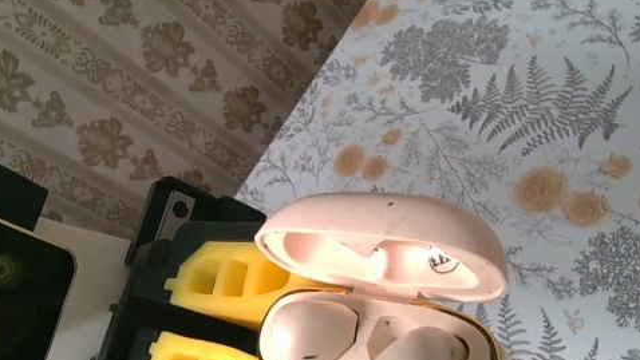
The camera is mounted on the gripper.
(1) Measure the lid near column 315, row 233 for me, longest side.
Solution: about 5.1cm
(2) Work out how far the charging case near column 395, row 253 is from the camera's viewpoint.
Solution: about 10.5cm
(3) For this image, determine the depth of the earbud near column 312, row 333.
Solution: about 10.3cm
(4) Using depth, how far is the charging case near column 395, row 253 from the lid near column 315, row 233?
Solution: about 1.7cm
